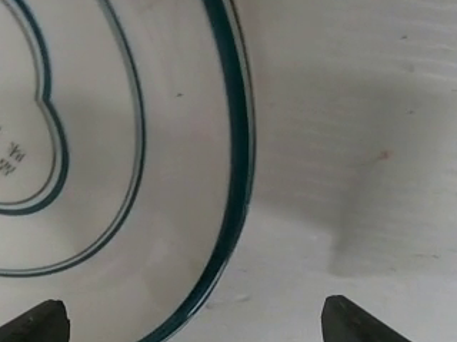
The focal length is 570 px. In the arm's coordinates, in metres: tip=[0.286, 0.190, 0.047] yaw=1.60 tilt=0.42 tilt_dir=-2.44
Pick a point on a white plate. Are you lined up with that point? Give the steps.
White plate: at (3, 111)
Spot straight below the gripper: (214, 268)
Error right in the picture ~ -0.058 m
Error up in the picture ~ 0.045 m
Picture right, in the arm's axes = (cos(yaw), sin(yaw)) = (cos(1.60), sin(1.60)) = (-0.029, 1.000)
Picture up, in the arm's axes = (-sin(yaw), cos(yaw)) = (-1.000, -0.029)
Move = error right * picture right + error up * picture up = -0.058 * (-0.029, 1.000) + 0.045 * (-1.000, -0.029) = (-0.043, -0.059) m
Goal = tip + move = (0.286, 0.190) + (-0.043, -0.059) = (0.243, 0.131) m
Length of the move = sqrt((-0.043)**2 + (-0.059)**2) = 0.073 m
Lined up (within 0.02 m)? 0.073 >= 0.02, so no
